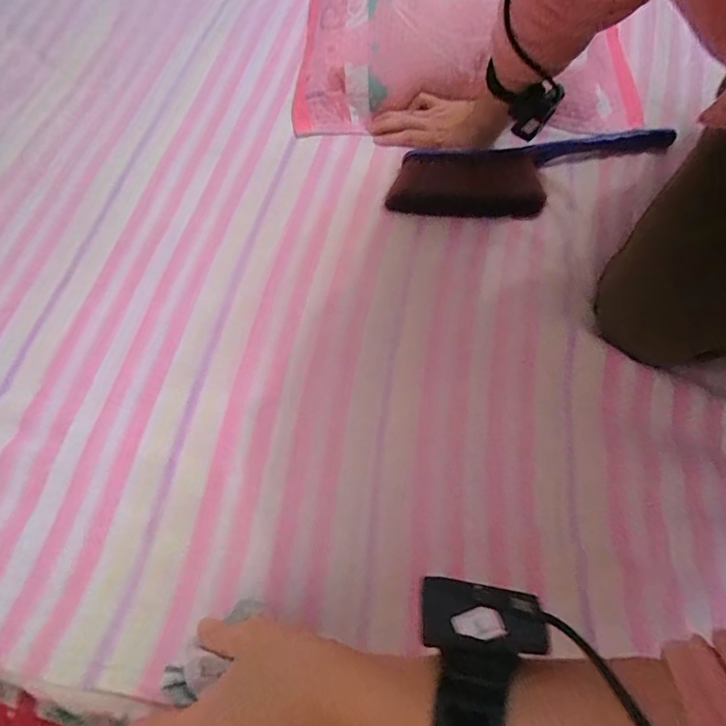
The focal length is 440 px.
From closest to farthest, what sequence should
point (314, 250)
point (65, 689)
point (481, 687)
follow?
point (481, 687), point (65, 689), point (314, 250)

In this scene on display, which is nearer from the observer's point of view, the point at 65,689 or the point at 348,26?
the point at 65,689

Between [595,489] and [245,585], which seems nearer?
[245,585]

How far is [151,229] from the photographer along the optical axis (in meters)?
0.543

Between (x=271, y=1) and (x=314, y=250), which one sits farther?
(x=271, y=1)

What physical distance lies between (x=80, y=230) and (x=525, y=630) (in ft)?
2.026

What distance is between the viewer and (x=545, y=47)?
17.35 inches

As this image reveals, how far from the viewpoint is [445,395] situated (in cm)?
45.2

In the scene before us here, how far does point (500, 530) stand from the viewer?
39.9cm

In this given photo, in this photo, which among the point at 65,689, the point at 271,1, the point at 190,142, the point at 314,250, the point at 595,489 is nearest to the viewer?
the point at 65,689

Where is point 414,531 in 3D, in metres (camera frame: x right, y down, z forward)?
(0.048, 0.157, 0.405)

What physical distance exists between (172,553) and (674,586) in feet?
1.427

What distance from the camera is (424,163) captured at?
553 millimetres

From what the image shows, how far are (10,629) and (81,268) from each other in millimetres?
371

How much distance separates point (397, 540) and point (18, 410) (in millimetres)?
398

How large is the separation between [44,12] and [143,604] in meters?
0.888

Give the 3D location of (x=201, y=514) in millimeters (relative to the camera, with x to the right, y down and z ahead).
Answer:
(-146, 137, 394)

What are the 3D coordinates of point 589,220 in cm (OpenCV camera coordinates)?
(29.9, -18.8, 57.5)

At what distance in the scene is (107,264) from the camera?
0.525 m

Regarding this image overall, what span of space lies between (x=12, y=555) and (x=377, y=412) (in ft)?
1.117

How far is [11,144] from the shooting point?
1.915 ft

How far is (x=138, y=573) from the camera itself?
0.366 metres

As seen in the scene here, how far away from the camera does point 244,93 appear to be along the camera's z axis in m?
0.615
